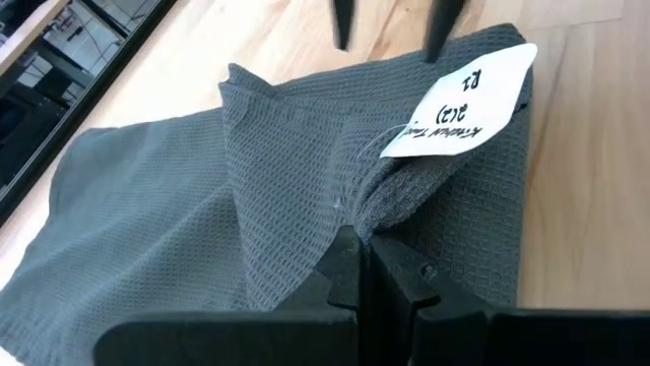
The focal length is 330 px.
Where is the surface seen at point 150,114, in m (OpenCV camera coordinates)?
(-0.210, -0.085, 0.388)

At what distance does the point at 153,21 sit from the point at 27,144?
6.869 feet

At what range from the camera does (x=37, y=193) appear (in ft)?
1.463

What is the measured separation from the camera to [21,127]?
6.670 feet

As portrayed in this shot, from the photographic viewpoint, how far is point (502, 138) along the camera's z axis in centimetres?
15.1

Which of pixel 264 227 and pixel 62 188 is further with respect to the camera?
pixel 62 188

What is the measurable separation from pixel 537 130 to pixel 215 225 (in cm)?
18.5

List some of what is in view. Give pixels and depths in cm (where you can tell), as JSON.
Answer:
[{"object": "towel", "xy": [174, 203], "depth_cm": 25.5}, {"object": "tag", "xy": [458, 102]}]

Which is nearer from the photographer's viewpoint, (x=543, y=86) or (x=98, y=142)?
(x=543, y=86)

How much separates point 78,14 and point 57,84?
130.1 centimetres

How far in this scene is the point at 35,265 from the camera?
0.305m

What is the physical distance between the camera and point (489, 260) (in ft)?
0.418

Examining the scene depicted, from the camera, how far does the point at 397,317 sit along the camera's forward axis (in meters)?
0.065

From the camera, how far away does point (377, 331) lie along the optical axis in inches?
3.14

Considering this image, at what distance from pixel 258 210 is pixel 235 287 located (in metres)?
0.045

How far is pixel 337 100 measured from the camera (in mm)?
213

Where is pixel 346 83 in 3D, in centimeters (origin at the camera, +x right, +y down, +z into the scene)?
(1.3, -6.7, 21.6)

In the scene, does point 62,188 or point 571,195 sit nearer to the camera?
point 571,195
